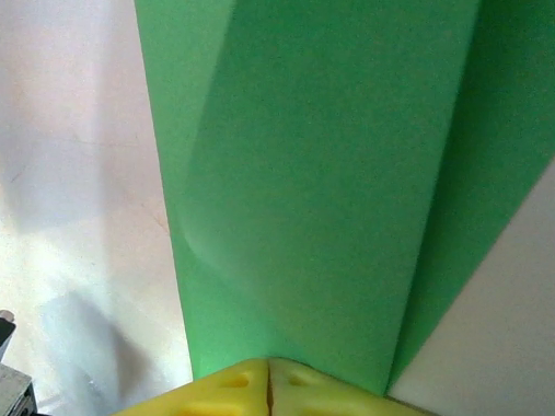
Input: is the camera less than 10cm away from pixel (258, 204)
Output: yes
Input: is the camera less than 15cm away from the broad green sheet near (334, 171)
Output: yes
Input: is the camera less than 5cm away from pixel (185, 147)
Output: no
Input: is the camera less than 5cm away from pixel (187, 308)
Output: no
